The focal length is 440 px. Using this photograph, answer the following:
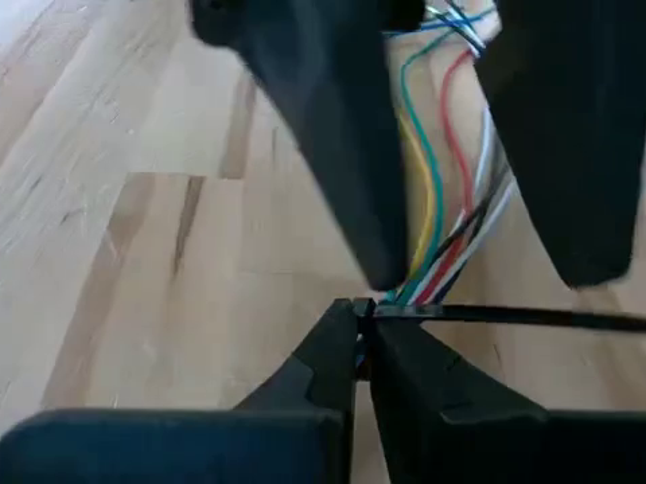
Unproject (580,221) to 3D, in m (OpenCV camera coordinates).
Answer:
(0.049, -0.004, 0.083)

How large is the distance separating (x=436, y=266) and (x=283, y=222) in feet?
0.188

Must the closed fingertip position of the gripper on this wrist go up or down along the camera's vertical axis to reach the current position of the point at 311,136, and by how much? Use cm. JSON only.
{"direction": "up", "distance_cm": 3.8}

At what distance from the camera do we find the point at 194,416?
0.115ft

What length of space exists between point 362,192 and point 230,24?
6.0 cm

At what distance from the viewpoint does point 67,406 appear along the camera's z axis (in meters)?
0.108

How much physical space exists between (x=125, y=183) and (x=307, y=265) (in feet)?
0.245

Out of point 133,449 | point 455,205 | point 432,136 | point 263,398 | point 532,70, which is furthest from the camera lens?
point 432,136

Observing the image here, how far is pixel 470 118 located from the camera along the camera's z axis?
214 mm

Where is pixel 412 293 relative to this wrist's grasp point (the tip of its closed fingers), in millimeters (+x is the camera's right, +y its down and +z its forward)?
(21, -3, 38)

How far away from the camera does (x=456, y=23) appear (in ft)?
0.906

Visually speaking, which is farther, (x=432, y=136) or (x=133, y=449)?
(x=432, y=136)

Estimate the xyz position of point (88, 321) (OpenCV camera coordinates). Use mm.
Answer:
(-68, 23, 124)

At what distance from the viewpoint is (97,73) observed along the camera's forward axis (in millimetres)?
200

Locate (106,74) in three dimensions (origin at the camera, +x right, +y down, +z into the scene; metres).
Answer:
(-0.100, -0.078, 0.201)

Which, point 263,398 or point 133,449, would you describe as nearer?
point 133,449

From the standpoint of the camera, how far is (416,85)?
8.99 inches

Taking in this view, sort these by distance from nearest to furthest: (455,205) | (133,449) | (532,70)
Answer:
(133,449) → (532,70) → (455,205)

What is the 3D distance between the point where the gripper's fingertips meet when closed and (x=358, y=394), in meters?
0.025

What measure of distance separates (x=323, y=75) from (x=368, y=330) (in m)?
0.051

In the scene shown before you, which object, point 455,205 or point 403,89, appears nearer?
point 455,205

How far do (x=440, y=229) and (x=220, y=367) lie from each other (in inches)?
3.77

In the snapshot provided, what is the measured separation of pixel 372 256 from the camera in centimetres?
7.5

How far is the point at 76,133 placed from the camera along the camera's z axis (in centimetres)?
17.3

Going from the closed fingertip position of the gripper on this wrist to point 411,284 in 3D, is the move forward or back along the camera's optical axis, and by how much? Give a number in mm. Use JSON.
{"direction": "forward", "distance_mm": 40}

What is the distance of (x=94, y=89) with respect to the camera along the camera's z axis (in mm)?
193
